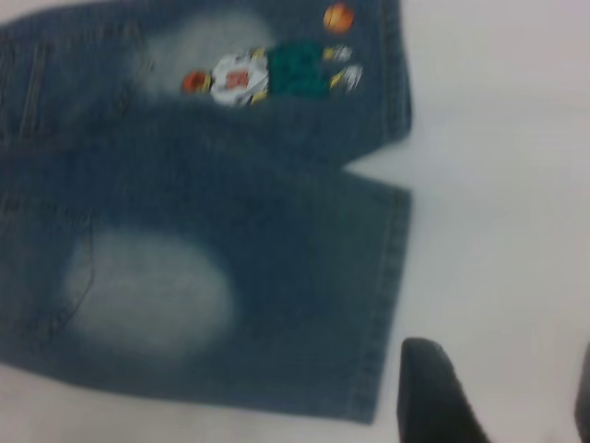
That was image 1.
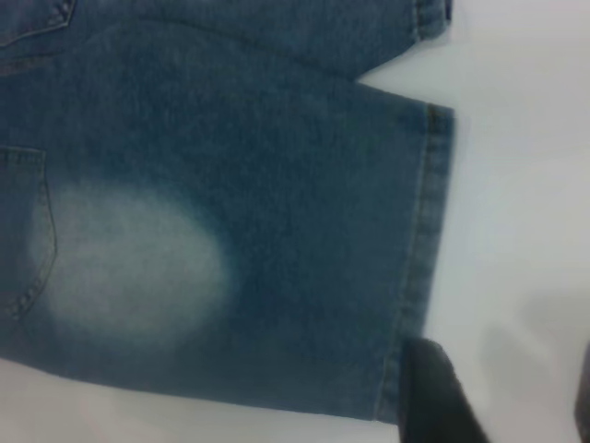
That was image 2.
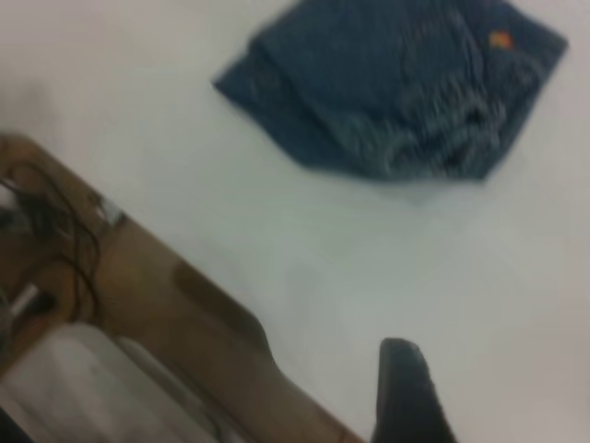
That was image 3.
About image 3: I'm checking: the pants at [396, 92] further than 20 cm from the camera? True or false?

True

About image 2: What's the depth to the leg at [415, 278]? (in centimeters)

About 32.1 cm

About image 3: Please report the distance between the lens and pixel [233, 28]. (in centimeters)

About 58.3 cm

